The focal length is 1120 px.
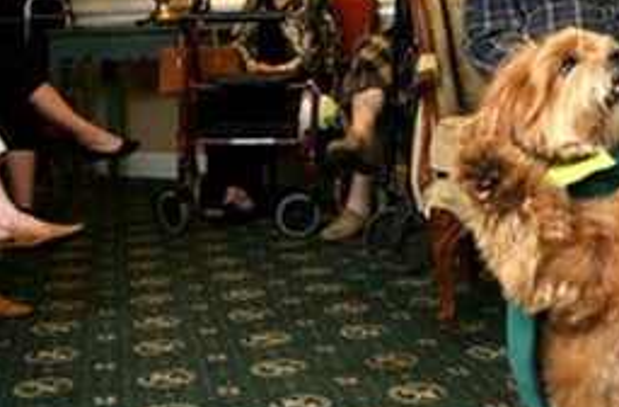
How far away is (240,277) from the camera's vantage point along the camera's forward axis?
371 cm

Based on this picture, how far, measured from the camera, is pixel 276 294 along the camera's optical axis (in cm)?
344

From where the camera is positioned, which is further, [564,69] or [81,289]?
[81,289]

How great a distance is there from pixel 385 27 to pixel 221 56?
890 mm

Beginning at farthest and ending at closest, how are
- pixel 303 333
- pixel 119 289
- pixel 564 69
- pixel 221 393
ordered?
pixel 119 289 → pixel 303 333 → pixel 221 393 → pixel 564 69

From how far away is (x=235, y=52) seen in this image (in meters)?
4.87

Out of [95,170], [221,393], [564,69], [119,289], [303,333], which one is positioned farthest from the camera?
[95,170]

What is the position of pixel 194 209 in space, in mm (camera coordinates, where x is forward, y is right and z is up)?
(4740, -470, -26)

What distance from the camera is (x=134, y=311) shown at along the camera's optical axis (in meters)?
3.29

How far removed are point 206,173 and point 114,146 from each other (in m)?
0.75

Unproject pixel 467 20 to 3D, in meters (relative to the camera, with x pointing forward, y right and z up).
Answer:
(3.13, 0.44, 0.51)

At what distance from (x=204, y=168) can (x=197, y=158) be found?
163mm

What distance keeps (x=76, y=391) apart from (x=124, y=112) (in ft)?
13.7

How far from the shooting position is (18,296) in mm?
3517

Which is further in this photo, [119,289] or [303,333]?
[119,289]

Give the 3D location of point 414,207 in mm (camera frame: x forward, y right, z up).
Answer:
(3968, 374, -13)

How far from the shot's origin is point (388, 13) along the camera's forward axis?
5297mm

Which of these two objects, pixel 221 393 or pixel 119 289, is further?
pixel 119 289

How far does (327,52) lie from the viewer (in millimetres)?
4883

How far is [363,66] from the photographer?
14.7 feet

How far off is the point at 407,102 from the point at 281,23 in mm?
964

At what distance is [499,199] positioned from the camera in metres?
1.12

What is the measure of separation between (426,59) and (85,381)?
140cm
